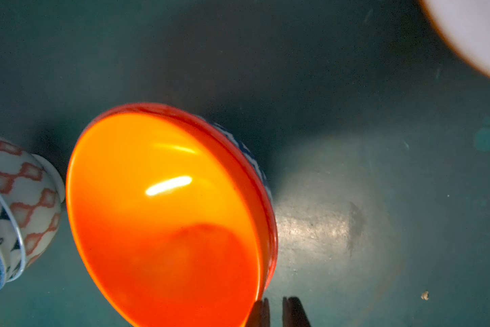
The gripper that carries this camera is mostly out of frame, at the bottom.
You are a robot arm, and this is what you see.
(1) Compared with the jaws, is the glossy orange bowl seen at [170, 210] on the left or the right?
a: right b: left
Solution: b
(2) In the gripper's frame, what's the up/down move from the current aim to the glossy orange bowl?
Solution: up by 0.015 metres
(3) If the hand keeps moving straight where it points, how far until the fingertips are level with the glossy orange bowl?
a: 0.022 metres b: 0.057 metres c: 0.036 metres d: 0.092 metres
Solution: b
